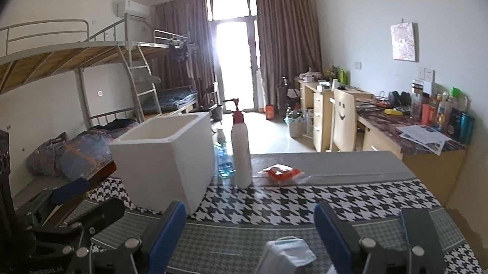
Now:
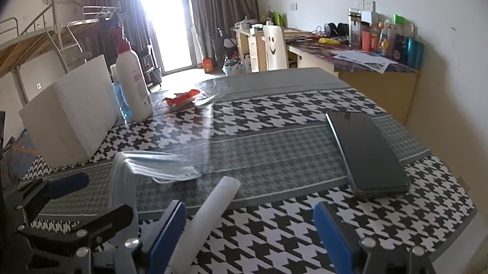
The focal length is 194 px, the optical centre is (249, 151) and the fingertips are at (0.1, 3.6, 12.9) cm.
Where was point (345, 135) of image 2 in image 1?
[412, 231]
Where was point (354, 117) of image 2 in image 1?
[418, 212]
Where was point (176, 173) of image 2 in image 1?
[303, 257]
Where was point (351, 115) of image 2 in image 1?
[416, 210]
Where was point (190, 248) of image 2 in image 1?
out of view
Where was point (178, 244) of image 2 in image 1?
out of view
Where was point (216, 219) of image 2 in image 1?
out of view
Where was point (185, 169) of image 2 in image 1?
[307, 253]
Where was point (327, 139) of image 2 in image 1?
[399, 233]
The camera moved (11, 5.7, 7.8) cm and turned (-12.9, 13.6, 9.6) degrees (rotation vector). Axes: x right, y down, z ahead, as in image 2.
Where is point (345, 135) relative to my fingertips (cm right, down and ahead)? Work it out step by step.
Same point in image 1: (412, 231)
Lens distortion: too large to triangulate
Depth ≈ 23.0 cm
Right of the camera ≈ 12.5 cm
Down from the camera ≈ -2.1 cm
Offset = (right, down, depth) - fingertips = (12.5, -2.1, 23.0) - (0.1, 3.6, 12.9) = (12.4, -5.7, 10.1) cm
Would the fingertips close on that exact spot? no
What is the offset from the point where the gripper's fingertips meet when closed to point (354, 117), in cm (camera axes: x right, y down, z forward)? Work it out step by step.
Same point in image 1: (418, 212)
Lens distortion: too large to triangulate
Depth ≈ 26.3 cm
Right of the camera ≈ 16.0 cm
Down from the camera ≈ -5.3 cm
Offset = (right, down, depth) - fingertips = (16.0, -5.3, 26.3) - (0.1, 3.6, 12.9) = (15.9, -8.9, 13.4) cm
Would the fingertips close on that exact spot? no
